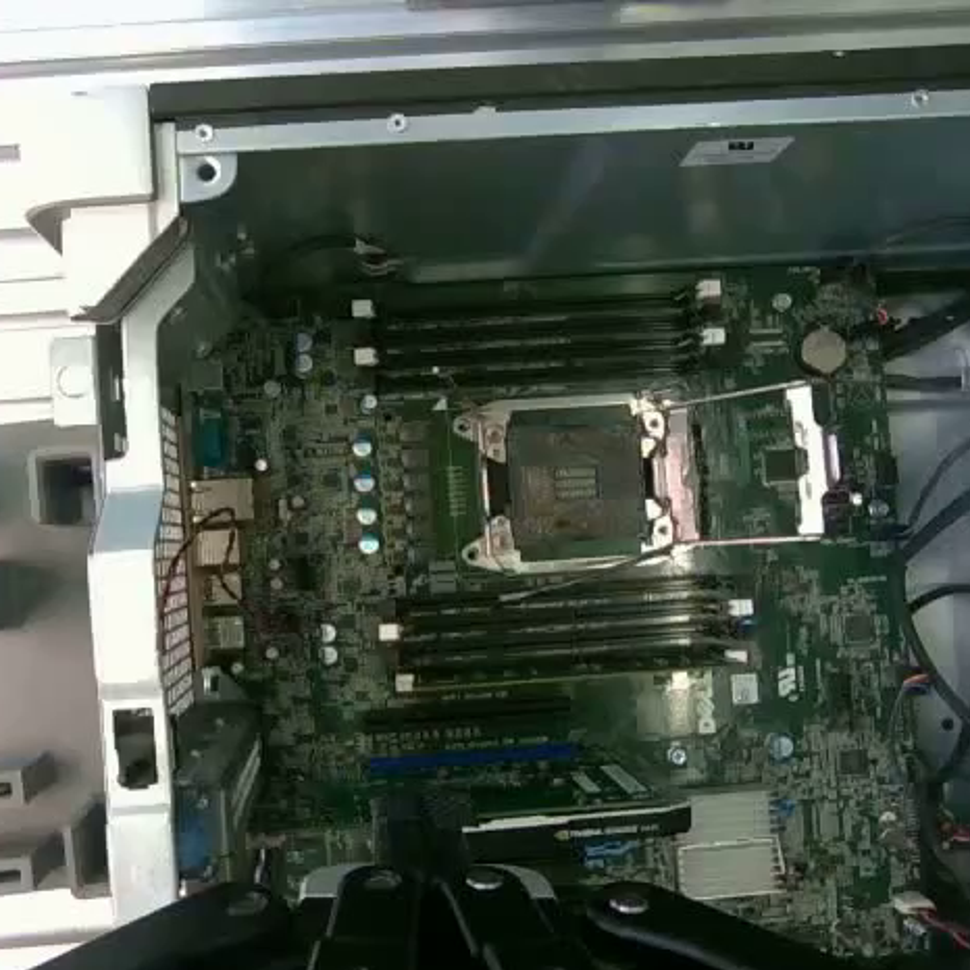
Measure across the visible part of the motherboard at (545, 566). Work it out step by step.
Actual span: about 26.0 cm
Edge pixels: (535, 282), (558, 883)
Apparent span = sqrt((558 - 535)^2 + (883 - 282)^2) = 601 px
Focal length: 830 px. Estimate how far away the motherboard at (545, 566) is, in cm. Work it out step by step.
Distance from the camera = focal length * actual span / apparent span = 830 * 26.0 / 601 = 35.9 cm
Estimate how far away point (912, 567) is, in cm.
37.8
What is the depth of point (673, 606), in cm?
35.9
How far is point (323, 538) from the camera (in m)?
0.36
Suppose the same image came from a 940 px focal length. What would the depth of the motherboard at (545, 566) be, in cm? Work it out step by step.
Distance from the camera = focal length * actual span / apparent span = 940 * 26.0 / 601 = 40.7 cm
